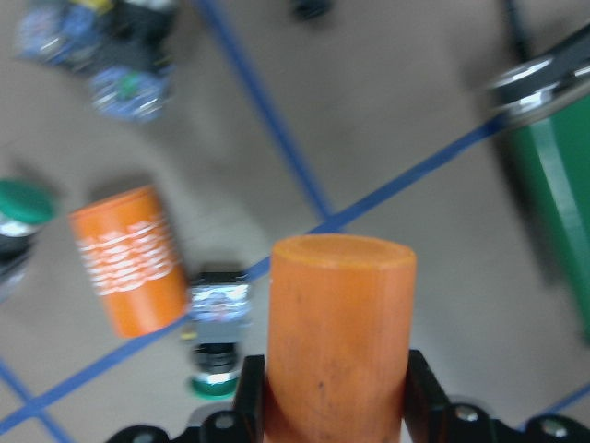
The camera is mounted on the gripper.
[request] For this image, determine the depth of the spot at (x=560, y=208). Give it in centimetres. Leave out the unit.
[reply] 23.4
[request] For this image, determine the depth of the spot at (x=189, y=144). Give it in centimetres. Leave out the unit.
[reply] 27.7
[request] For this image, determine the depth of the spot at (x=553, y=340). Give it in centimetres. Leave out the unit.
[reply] 33.6
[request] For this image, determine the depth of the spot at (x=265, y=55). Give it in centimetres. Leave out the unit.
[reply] 26.9
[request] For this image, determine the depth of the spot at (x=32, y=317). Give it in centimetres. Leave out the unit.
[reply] 29.0
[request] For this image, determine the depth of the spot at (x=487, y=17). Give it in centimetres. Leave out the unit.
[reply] 27.7
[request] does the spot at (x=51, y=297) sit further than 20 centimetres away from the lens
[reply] yep
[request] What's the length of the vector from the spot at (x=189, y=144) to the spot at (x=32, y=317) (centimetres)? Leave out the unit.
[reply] 16.0
